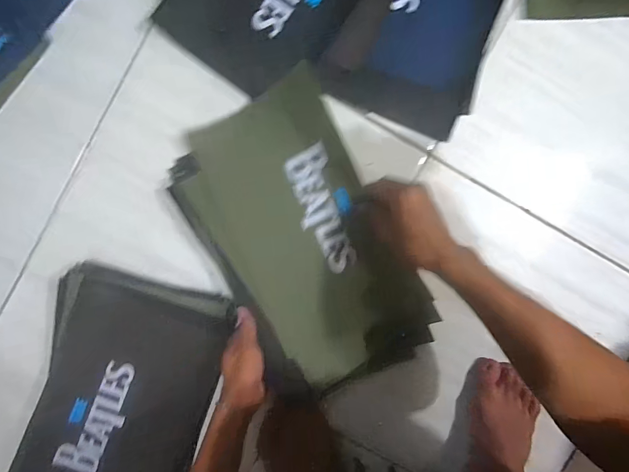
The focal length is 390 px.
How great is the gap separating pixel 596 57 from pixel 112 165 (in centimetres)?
68.2

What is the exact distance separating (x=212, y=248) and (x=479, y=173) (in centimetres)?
37.5

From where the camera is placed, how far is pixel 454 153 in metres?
0.527

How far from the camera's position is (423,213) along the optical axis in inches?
15.99

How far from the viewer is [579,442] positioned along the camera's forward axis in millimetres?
350

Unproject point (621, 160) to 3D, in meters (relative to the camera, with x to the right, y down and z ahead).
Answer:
(0.443, -0.109, 0.566)

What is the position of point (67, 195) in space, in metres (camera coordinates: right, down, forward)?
(-0.328, -0.054, 0.505)

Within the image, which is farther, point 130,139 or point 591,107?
point 591,107

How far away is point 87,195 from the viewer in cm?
50.7

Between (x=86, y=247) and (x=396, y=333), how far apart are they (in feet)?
1.427

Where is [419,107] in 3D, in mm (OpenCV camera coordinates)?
(142, -174, 525)

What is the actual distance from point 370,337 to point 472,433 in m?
0.198

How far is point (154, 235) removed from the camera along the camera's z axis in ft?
1.713

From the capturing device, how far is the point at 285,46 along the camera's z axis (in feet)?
1.676

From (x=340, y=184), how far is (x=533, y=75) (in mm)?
316

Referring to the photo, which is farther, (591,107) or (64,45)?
(591,107)

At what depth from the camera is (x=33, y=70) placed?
0.493 m

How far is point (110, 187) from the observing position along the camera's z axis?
509mm

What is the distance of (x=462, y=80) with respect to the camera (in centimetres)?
51.3

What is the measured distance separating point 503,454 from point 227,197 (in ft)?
1.645
